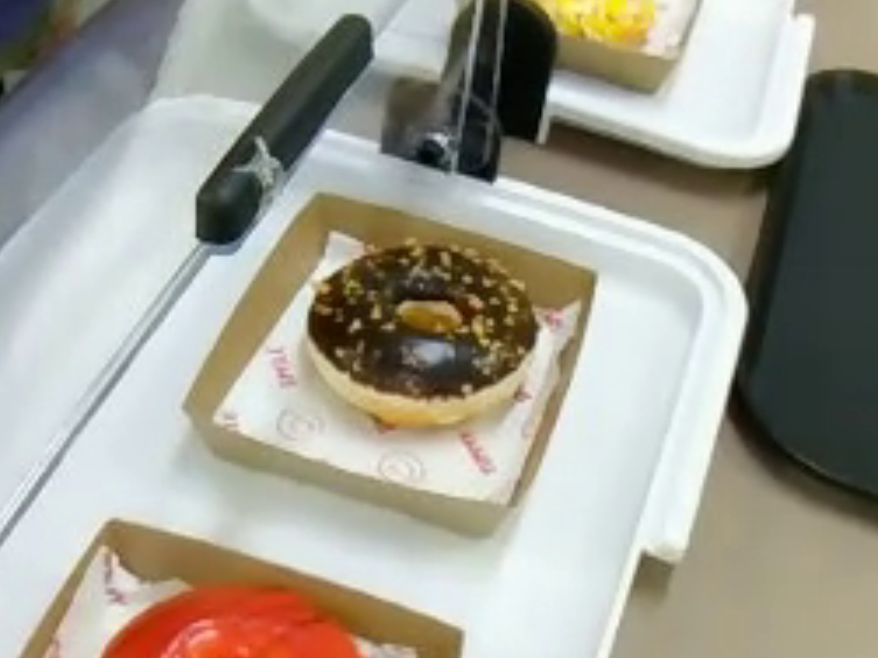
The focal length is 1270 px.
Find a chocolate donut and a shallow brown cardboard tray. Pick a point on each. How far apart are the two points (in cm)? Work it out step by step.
Chocolate donut: pixel (421, 330), depth ≈ 48.8 cm
Shallow brown cardboard tray: pixel (554, 281), depth ≈ 53.5 cm
Offset in the image plane ≈ 6.8 cm
Depth offset = 53.5 - 48.8 = 4.7 cm
Total distance = sqrt(offset in the image plane^2 + depth offset^2) = sqrt(6.8^2 + 4.7^2) = 8.3 cm
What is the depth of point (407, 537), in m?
0.470
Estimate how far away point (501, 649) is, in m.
0.442
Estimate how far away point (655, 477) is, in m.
0.473
